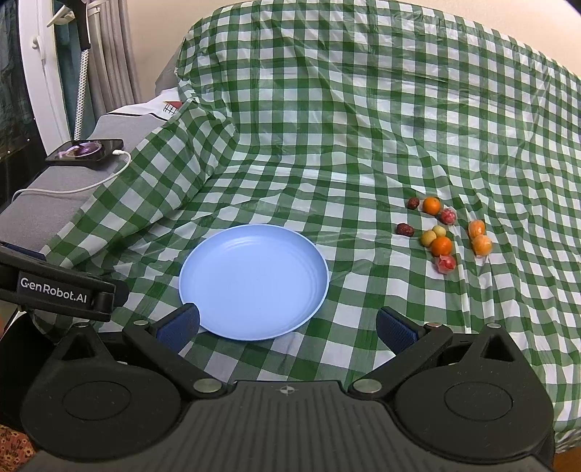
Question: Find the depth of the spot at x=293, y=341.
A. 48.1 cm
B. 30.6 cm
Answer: B.

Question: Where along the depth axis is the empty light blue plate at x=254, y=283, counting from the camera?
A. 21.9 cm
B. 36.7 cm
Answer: B.

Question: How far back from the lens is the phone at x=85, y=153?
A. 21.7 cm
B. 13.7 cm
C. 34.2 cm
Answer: C.

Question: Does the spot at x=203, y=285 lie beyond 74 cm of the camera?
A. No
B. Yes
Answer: A.

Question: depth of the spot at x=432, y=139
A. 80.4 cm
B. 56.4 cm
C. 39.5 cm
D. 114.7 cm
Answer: B.

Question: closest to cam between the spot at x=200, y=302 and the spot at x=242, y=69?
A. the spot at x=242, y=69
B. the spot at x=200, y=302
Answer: B.

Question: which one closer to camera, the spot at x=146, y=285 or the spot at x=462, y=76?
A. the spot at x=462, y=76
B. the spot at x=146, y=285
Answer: B.

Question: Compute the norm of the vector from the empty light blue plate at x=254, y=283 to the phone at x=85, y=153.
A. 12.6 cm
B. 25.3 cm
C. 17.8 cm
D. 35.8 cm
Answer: D.

